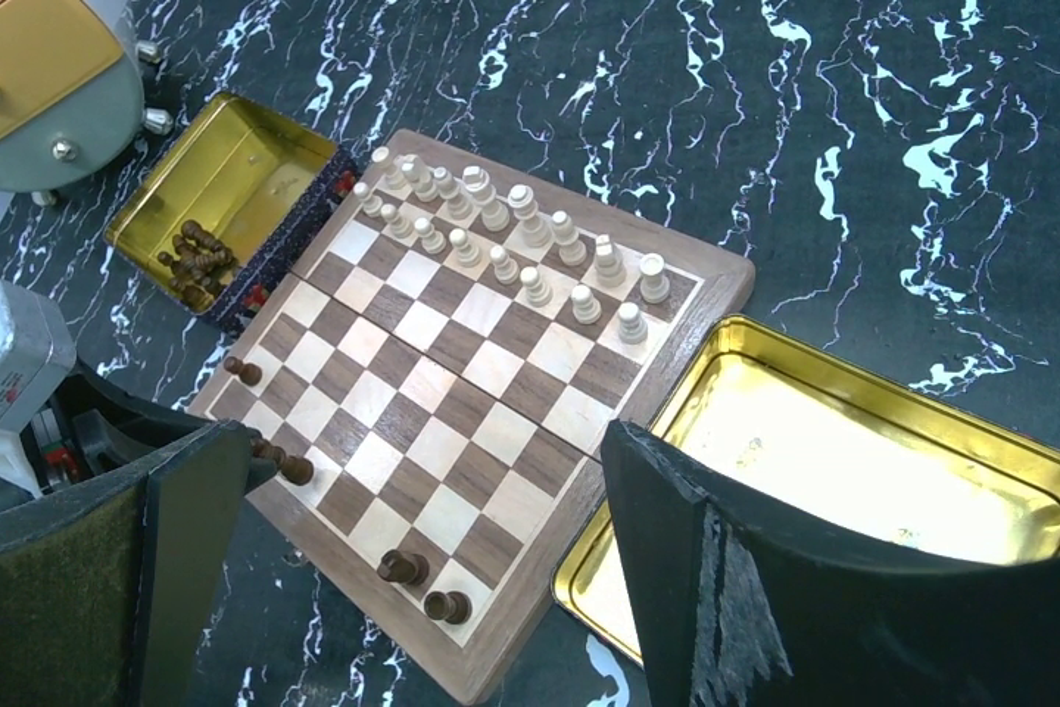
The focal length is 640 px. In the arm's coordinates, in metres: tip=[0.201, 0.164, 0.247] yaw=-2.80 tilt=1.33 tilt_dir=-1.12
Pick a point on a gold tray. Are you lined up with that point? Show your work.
Gold tray: pixel (923, 477)
Going straight down, the gripper lands at: (596, 556)
Offset right in the picture ≈ 0.159 m
Offset up in the picture ≈ 0.028 m
Picture right, in the arm's axes = (cos(yaw), sin(yaw)) = (cos(-2.80), sin(-2.80)) = (-0.942, -0.335)
Picture up, in the arm's axes = (-sin(yaw), cos(yaw)) = (0.335, -0.942)
Move = offset right × picture right + offset up × picture up = 0.159 × (-0.942, -0.335) + 0.028 × (0.335, -0.942) = (-0.140, -0.080) m
Target = tip + move = (0.201, 0.164) + (-0.140, -0.080) = (0.061, 0.084) m
Length of the move = √((-0.140)² + (-0.080)²) = 0.161 m
Lined up (within 0.02 m)? 0.161 ≥ 0.02, so no
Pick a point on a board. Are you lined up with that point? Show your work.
Board: pixel (442, 389)
Going straight down, the gripper lands at: (596, 556)
Offset right in the picture ≈ -0.082 m
Offset up in the picture ≈ 0.103 m
Picture right, in the arm's axes = (cos(yaw), sin(yaw)) = (cos(-2.80), sin(-2.80)) = (-0.942, -0.335)
Picture up, in the arm's axes = (-sin(yaw), cos(yaw)) = (0.335, -0.942)
Move = offset right × picture right + offset up × picture up = -0.082 × (-0.942, -0.335) + 0.103 × (0.335, -0.942) = (0.112, -0.070) m
Target = tip + move = (0.201, 0.164) + (0.112, -0.070) = (0.313, 0.094) m
Length of the move = √(0.112² + (-0.070)²) = 0.132 m
Lined up (within 0.02 m)? 0.132 ≥ 0.02, so no
